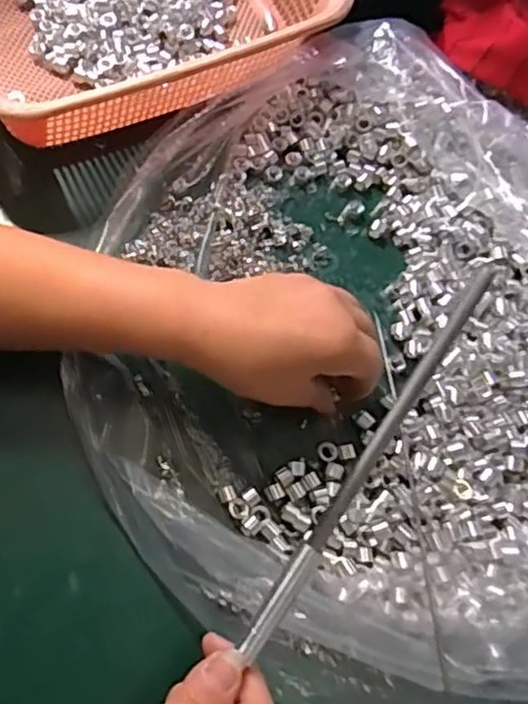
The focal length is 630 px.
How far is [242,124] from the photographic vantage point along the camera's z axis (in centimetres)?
47.1

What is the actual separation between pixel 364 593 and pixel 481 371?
0.530 ft

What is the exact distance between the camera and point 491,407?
17.44 inches

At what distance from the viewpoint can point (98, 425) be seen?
14.84 inches

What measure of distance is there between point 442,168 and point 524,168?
0.054 metres

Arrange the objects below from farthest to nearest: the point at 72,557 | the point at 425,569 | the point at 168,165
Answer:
1. the point at 168,165
2. the point at 425,569
3. the point at 72,557

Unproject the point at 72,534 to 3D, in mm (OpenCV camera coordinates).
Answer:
(-117, 108, 369)

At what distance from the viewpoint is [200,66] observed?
40.5cm

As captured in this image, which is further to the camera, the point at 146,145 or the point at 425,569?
the point at 146,145

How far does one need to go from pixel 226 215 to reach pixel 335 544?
8.96 inches

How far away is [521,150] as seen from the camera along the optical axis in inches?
19.19

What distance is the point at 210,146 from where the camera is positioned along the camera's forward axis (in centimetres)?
45.9

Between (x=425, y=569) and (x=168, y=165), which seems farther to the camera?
(x=168, y=165)

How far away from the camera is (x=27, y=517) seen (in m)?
0.365

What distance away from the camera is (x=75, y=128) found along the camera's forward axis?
0.419 m

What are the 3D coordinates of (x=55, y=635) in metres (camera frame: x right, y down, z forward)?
(-0.121, 0.160, 0.354)

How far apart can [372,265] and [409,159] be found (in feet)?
0.286

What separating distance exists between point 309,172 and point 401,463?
8.64 inches

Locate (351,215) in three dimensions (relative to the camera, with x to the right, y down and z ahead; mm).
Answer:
(59, -104, 486)

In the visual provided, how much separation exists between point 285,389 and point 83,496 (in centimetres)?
13.7

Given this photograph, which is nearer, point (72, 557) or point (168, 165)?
point (72, 557)

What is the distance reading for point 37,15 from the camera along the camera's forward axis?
1.512 ft

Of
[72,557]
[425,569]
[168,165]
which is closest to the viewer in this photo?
[72,557]
